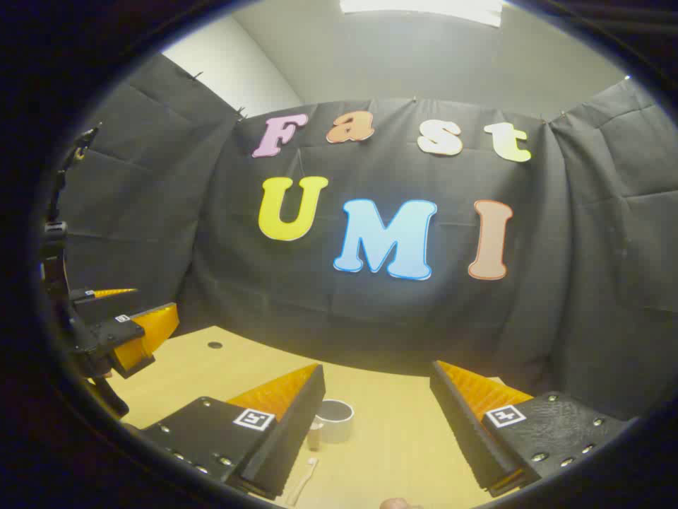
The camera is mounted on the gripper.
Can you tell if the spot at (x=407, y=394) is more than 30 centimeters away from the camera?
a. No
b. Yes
b
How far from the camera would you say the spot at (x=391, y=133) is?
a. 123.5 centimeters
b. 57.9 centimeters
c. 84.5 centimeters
c
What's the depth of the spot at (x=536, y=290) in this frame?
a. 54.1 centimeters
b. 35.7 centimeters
a
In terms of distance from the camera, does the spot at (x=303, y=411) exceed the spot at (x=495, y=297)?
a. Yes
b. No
b
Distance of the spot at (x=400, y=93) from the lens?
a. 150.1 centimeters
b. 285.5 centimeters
a
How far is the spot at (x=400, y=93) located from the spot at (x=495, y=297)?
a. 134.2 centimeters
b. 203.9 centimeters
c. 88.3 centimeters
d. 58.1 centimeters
b
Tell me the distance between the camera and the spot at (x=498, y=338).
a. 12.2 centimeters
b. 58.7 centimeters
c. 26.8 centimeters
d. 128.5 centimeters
b
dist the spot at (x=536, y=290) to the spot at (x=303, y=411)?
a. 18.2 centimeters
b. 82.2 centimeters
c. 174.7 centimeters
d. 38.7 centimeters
b
